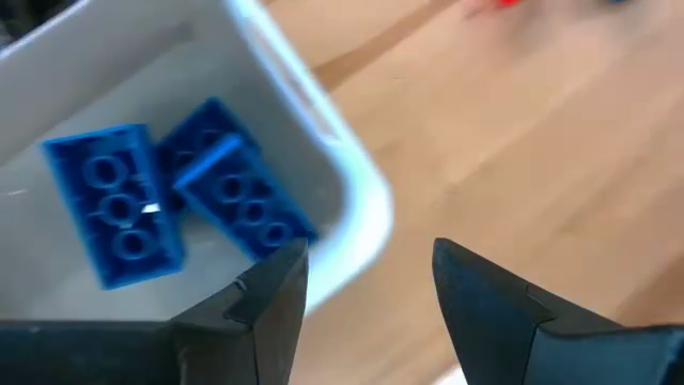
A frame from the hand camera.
If the image were rotated 90 degrees counterclockwise, would the small blue studded brick at pixel (210,123) be above or below the blue block at pixel (100,160)?
above
If I put my fingers on the right side of the blue block at pixel (100,160), from the camera's view, are they between the blue block at pixel (100,160) and the small blue studded brick at pixel (210,123)?
yes
To tow the white bin at pixel (124,62) closer to the centre of the photo, which side of it should the rope be tied to, left or right?
right
